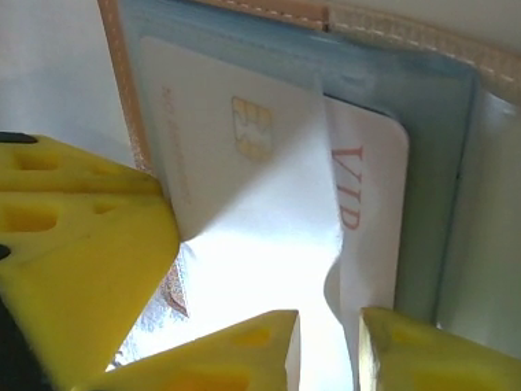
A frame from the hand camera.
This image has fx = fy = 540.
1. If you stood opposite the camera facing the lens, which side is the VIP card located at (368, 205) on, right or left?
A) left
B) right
A
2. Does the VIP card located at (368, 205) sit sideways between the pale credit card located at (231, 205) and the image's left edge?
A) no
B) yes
A
